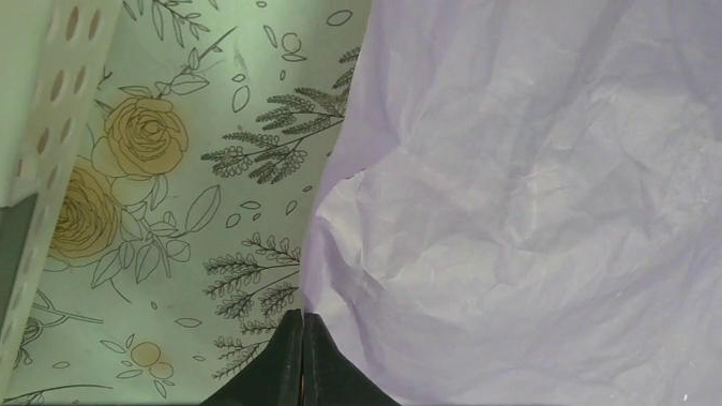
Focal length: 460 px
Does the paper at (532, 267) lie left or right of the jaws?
Right.
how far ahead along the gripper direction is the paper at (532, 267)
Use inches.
1.3 in.
